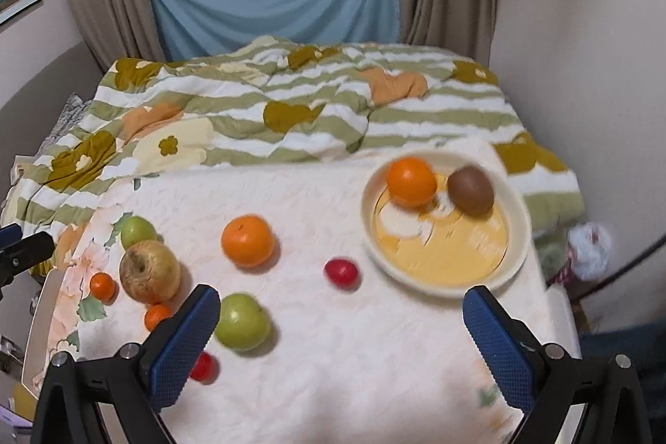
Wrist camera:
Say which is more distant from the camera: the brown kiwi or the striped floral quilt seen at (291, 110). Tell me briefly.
It would be the striped floral quilt.

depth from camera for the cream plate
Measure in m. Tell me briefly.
About 0.266 m from the camera.

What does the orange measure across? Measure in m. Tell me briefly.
Roughly 0.058 m.

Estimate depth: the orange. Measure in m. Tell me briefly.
The camera is 0.307 m from the orange.

